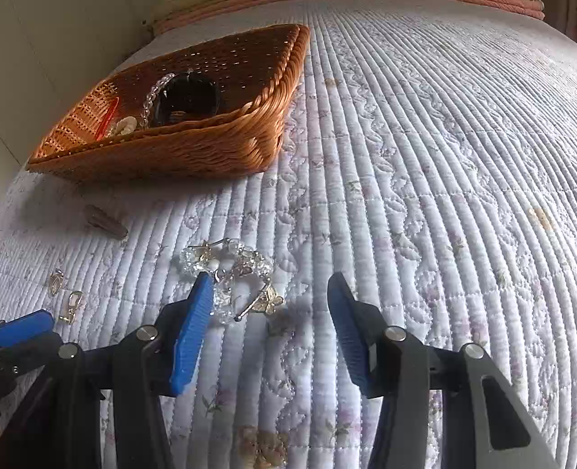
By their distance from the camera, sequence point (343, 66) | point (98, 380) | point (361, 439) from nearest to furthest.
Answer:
point (98, 380), point (361, 439), point (343, 66)

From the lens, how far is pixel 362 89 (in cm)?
24.2

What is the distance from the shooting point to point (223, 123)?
5.09 inches

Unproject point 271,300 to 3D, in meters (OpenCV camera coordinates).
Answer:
(-0.008, 0.033, 0.138)

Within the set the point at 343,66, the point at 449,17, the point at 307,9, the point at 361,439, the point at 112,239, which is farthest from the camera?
the point at 307,9

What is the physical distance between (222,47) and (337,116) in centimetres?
15.0

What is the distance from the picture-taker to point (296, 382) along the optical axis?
4.45 inches

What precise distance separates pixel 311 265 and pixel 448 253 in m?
0.075

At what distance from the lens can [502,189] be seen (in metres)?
0.147

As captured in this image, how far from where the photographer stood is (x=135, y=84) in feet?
0.921

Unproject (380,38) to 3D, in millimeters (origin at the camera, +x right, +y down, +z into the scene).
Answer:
(148, -297, 336)

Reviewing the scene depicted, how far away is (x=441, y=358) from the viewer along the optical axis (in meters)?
0.073

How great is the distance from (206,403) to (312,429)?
0.165 ft

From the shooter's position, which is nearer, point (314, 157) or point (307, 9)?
point (314, 157)

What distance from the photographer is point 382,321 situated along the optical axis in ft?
0.292

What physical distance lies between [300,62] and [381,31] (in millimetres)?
338

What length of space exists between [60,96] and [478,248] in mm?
1633

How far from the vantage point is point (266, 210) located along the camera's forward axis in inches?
6.87

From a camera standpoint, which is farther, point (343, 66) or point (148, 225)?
point (343, 66)

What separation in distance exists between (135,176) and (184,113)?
0.068m

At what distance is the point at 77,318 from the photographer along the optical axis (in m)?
0.148

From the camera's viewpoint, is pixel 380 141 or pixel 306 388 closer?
pixel 306 388

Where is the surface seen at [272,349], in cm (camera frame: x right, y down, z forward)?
(-0.7, 5.4, 12.4)
